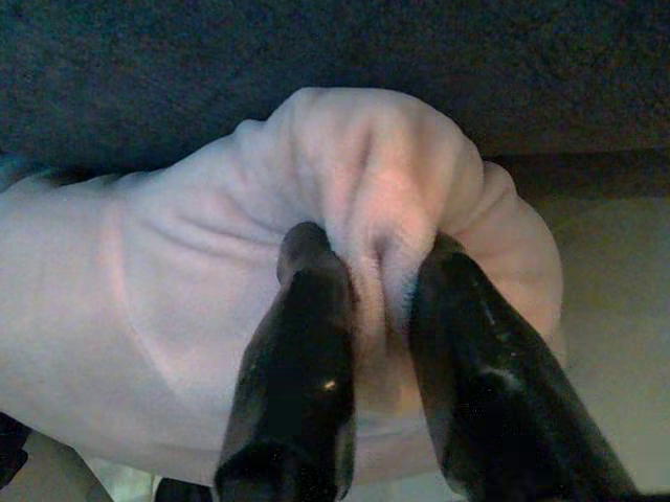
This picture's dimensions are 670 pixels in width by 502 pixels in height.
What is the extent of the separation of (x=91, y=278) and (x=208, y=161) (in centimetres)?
5.5

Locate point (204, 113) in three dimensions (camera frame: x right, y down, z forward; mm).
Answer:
(-35, -35, 112)

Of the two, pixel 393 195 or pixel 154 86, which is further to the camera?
pixel 154 86

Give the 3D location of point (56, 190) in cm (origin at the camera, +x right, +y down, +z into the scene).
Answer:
(-10.9, -2.0, 16.2)

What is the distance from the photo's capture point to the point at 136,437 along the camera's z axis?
0.487 feet

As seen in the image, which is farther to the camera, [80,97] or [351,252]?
[80,97]

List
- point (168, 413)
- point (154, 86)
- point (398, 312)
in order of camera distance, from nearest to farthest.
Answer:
1. point (398, 312)
2. point (154, 86)
3. point (168, 413)

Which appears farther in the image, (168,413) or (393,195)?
(168,413)

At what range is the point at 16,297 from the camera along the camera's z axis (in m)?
0.142

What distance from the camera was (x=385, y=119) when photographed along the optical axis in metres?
0.086

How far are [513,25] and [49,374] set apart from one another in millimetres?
170

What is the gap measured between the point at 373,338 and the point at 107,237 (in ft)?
0.332

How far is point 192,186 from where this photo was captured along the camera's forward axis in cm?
12.1

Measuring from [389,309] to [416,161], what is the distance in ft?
0.099

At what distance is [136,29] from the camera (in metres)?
0.087

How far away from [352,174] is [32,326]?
125mm

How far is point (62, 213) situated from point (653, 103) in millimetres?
179

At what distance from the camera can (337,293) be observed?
2.61 inches

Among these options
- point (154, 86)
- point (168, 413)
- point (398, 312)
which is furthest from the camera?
point (168, 413)

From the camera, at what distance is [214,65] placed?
0.094 m

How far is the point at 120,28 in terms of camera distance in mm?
88

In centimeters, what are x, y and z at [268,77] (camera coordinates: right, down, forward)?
(-1.6, -3.8, 9.8)

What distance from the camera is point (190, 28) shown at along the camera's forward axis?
86 mm
